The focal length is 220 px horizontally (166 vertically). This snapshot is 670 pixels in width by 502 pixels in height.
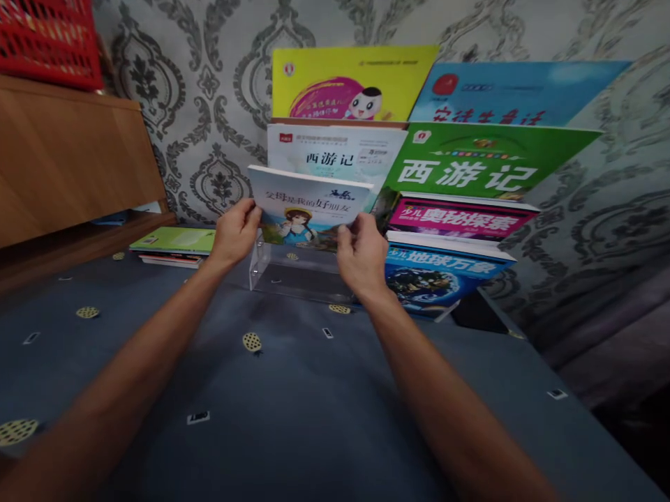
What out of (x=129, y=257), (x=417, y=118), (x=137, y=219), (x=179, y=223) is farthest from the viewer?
(x=179, y=223)

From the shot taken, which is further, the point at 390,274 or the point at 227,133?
the point at 227,133

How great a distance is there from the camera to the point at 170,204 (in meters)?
0.66

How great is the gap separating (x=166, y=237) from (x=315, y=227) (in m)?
0.42

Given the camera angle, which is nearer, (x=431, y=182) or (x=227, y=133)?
(x=431, y=182)

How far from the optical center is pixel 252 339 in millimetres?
325

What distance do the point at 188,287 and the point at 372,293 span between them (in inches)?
8.46

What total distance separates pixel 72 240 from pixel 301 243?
0.62 metres

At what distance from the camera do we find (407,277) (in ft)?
1.25

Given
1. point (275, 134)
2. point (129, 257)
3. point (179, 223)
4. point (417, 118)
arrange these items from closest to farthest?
point (275, 134) → point (417, 118) → point (129, 257) → point (179, 223)

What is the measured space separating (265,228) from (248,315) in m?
0.21

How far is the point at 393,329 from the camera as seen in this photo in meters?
0.26

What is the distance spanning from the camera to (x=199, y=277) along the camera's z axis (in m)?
0.24

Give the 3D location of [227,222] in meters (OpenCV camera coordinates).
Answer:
(-0.140, -0.050, 0.265)

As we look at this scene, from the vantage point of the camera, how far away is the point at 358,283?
0.27 metres

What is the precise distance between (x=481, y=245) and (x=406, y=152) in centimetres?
19.3

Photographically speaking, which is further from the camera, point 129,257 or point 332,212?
point 129,257

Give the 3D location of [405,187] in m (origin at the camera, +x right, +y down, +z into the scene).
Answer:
(0.092, -0.117, 0.342)

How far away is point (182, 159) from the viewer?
564 mm

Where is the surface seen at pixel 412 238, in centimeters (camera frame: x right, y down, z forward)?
(10.3, -2.4, 34.4)

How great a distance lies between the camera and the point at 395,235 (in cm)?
34.3

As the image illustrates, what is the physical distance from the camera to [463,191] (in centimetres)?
35.1

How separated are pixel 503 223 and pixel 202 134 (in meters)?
0.69
